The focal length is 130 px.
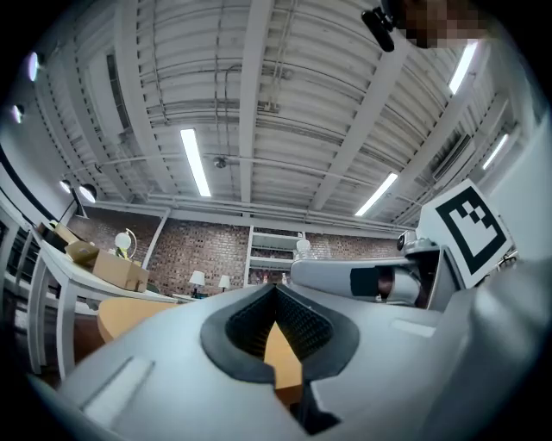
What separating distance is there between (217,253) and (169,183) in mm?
1958

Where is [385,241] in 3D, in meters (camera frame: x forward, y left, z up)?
(3.561, -3.712, -0.719)

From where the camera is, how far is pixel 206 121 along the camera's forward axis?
5.210 feet

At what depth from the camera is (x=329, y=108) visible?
1.458 metres

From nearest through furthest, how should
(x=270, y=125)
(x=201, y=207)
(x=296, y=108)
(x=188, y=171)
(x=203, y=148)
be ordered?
(x=296, y=108), (x=270, y=125), (x=203, y=148), (x=188, y=171), (x=201, y=207)

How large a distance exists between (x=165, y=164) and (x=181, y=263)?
2.121 metres

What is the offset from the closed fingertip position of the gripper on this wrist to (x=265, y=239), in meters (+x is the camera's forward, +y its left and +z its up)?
(2.242, 0.193, -0.291)

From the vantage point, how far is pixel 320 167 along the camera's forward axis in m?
2.322

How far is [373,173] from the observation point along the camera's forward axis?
2.280 metres

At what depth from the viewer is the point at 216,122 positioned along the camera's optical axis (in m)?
1.611

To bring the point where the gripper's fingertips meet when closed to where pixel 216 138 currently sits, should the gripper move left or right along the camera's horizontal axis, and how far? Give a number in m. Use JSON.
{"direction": "left", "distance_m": 0.998}

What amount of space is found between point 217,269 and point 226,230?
2.895 feet

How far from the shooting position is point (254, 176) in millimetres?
2524

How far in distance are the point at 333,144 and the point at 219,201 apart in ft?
7.976

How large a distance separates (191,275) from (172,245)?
2.660 ft

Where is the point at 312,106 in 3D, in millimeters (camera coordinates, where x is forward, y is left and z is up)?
(1456, -530, 1624)

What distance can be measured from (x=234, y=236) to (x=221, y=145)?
6.061 ft

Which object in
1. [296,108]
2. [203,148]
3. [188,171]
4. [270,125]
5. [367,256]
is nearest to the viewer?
[296,108]

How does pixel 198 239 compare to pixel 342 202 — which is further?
pixel 342 202

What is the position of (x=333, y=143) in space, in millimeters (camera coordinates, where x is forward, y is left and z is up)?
(1895, -976, 1299)

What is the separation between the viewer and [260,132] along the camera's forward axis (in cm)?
181.2

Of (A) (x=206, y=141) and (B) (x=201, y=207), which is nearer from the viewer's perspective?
(A) (x=206, y=141)

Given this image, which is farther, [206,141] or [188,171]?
[188,171]

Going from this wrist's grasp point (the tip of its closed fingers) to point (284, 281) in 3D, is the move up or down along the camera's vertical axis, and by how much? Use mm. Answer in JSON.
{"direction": "down", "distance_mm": 899}

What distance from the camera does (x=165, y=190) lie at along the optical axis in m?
2.356

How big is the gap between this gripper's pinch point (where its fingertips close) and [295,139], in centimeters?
228.1

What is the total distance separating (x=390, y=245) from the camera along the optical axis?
3516 mm
